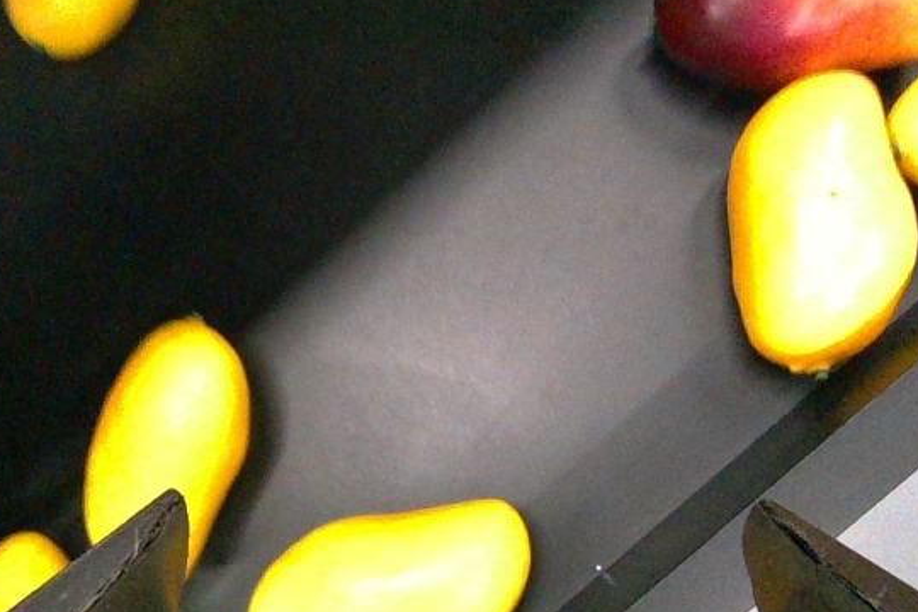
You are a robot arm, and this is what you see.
**Question:** Locate a yellow mango with one point.
**Answer:** (x=390, y=590)

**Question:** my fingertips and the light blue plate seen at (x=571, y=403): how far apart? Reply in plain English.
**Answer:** There isn't a light blue plate in this view.

